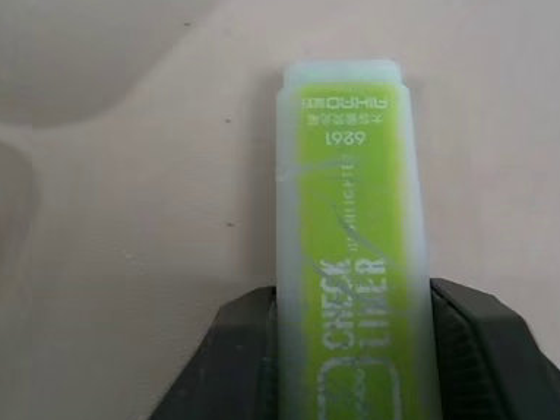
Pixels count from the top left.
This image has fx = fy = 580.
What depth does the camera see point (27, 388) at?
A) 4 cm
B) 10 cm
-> B)
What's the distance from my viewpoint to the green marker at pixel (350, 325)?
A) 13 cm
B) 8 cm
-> B)
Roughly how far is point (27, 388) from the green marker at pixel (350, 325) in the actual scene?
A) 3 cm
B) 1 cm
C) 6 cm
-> C)
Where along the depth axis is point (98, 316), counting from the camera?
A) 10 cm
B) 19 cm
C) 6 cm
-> A)
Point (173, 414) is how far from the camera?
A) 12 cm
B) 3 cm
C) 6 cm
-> C)
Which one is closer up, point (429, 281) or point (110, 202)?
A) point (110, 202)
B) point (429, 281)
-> B)
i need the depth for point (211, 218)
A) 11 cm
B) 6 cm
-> A)
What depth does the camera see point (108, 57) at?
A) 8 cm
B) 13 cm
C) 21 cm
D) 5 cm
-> B)
